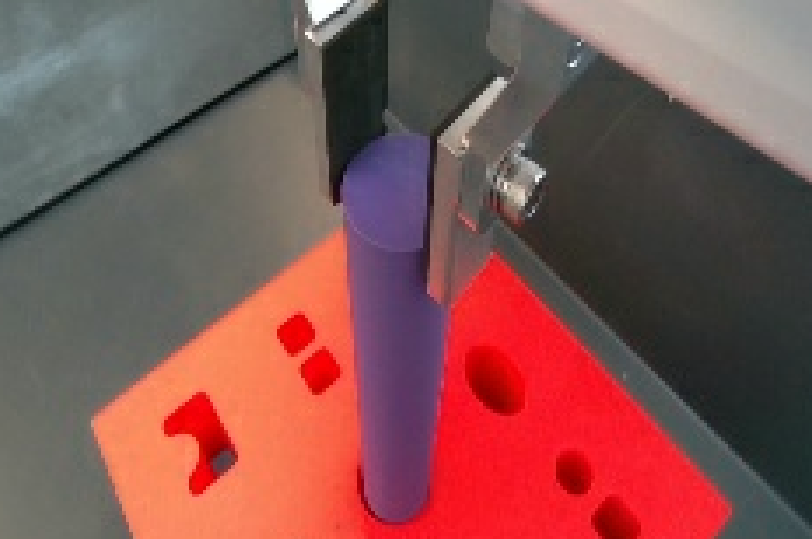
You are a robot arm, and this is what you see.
The estimated length of the purple cylinder peg is 13.9 centimetres.
The range from the camera to the purple cylinder peg is 15.7 centimetres.
The physical width of the purple cylinder peg comes out to 2.7 centimetres.
